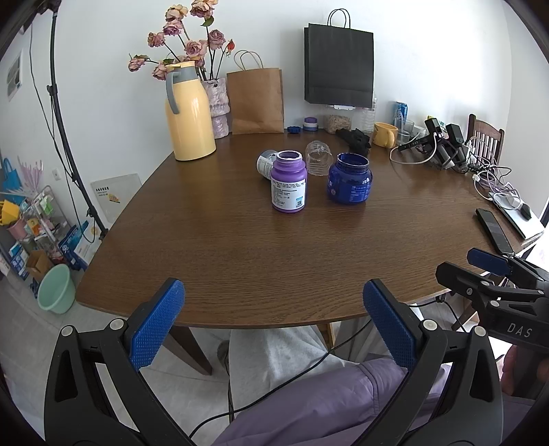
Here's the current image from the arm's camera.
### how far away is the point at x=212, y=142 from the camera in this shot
Roughly 63.2cm

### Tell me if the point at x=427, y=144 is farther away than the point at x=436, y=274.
Yes

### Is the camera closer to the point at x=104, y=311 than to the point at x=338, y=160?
Yes

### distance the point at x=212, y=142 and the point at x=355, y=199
Roughly 48.3cm

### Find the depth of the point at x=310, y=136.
Roughly 74.6cm

